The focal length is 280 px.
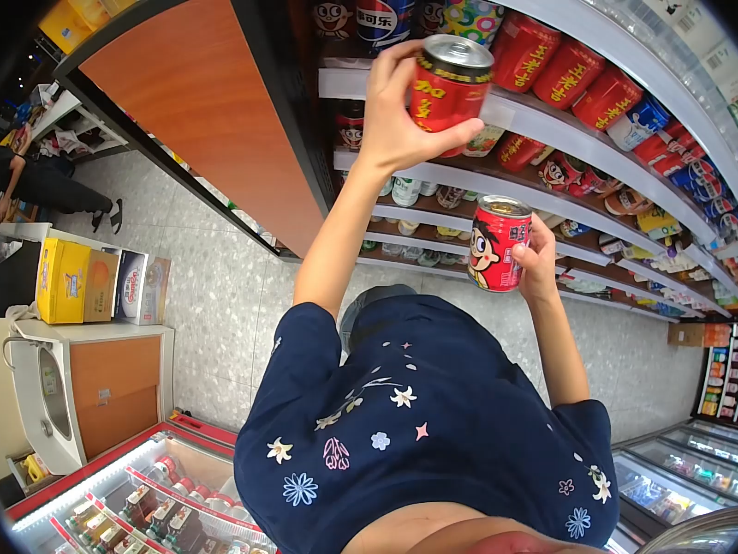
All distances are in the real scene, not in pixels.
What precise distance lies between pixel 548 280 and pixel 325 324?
27.0 centimetres

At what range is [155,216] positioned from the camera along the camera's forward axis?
1600 millimetres

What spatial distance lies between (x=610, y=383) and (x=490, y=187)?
7.022 ft

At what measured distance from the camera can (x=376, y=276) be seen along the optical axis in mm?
1466

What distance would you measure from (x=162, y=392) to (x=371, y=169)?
1.86 metres

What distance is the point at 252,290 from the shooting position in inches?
59.13

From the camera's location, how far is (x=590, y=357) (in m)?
1.48

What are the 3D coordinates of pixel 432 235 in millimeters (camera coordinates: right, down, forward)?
(219, -145, 966)

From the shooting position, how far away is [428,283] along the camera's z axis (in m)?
1.49

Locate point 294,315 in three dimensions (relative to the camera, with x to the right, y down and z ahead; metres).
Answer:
(-0.095, 0.047, 0.347)

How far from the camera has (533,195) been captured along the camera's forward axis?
526 mm

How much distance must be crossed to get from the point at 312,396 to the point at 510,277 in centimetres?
23.0

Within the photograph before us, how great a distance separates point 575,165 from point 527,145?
4.17 inches

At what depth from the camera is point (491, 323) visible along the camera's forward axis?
144.9 cm

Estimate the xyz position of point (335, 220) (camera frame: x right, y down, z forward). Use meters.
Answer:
(-0.036, -0.061, 0.299)

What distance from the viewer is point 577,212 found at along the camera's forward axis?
52.0cm

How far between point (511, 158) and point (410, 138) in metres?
0.31

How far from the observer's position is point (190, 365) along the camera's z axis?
4.747 ft
